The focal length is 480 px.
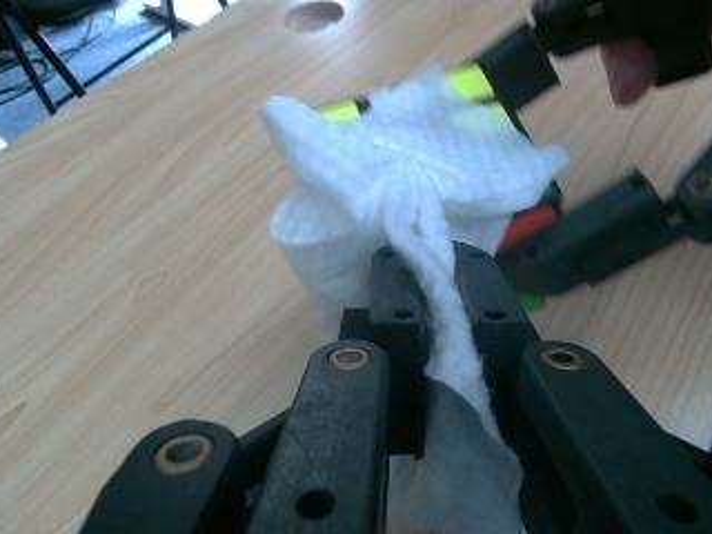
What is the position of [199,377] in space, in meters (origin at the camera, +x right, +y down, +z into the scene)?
(-0.069, 0.049, 0.219)

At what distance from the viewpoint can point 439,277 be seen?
8.8 cm

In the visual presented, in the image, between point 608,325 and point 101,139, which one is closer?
point 608,325

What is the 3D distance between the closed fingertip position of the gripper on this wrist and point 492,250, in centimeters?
2.0

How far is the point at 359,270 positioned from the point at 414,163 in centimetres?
2.6

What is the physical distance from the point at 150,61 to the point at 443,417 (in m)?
0.402

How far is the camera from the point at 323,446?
5.6 cm

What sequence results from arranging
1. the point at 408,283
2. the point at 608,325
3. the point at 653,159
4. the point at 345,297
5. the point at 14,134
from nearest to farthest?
1. the point at 408,283
2. the point at 345,297
3. the point at 608,325
4. the point at 653,159
5. the point at 14,134

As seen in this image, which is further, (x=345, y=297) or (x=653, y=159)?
(x=653, y=159)

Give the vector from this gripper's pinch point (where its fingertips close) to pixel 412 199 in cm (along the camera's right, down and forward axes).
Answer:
(-0.5, -2.1, -1.9)

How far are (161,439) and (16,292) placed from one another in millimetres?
259

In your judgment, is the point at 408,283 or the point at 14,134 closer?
the point at 408,283

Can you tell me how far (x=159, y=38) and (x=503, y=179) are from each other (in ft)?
5.307

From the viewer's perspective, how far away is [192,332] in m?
0.233

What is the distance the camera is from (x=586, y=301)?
0.685ft

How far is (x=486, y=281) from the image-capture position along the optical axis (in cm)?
8.7

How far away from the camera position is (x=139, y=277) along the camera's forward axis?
25.8cm

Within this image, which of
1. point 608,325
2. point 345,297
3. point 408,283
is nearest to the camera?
point 408,283

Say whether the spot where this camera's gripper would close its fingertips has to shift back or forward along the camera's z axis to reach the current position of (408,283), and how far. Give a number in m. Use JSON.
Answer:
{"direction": "back", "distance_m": 0.025}

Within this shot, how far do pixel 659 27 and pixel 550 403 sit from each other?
12.8 centimetres

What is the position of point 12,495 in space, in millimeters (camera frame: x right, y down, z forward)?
(-138, 92, 201)

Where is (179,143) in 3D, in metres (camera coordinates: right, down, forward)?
(-0.114, -0.080, 0.319)

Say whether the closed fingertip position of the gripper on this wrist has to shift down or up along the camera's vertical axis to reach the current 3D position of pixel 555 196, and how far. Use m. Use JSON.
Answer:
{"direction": "up", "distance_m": 0.025}

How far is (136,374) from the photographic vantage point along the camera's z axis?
22.4 centimetres

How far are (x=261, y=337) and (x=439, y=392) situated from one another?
15.9 centimetres

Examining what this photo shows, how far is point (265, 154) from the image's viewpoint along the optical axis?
299mm

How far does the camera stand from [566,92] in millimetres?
291
